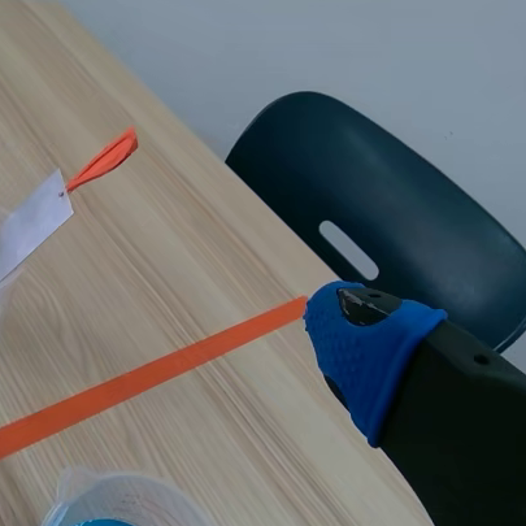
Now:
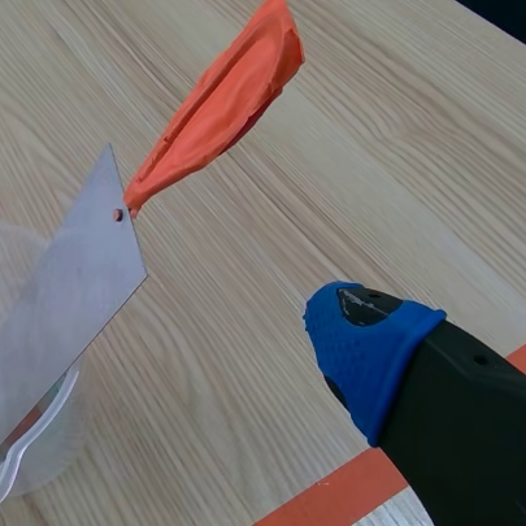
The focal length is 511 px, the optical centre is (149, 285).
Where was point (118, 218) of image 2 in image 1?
[60, 195]
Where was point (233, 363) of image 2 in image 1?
[84, 314]
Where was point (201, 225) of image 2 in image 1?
[73, 245]
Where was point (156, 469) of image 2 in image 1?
[36, 359]
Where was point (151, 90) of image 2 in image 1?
[49, 169]
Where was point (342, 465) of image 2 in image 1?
[137, 367]
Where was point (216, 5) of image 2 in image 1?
[93, 132]
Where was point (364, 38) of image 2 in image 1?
[175, 170]
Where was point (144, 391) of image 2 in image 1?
[32, 321]
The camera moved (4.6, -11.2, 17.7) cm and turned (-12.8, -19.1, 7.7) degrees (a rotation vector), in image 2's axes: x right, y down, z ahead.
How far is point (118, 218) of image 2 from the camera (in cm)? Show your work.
In image 1: (60, 195)
Lens distortion: small
Corrected for the turn = (60, 195) rotated by (12.8, 19.1, -7.7) degrees = (212, 73)
Shift in y = 73 - 218 = -145 px
Pixels from centre = 73 - 285 = -212 px
Depth = (focal length * move down - pixels from centre * move ahead) / shift = (511 * (-11.2) - (-212) * 17.7) / (-145) = (-5723.2 - (-3752.4)) / (-145) = -1970.8 / (-145) = 13.6 cm
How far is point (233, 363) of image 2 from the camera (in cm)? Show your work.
In image 1: (84, 314)
Lens distortion: small
Corrected for the turn = (84, 314) rotated by (12.8, 19.1, -7.7) degrees = (253, 195)
Shift in y = 195 - 363 = -168 px
Pixels from centre = 195 - 285 = -90 px
Depth = (focal length * move down - pixels from centre * move ahead) / shift = (511 * (-11.2) - (-90) * 17.7) / (-168) = (-5723.2 - (-1593)) / (-168) = -4130.2 / (-168) = 24.6 cm
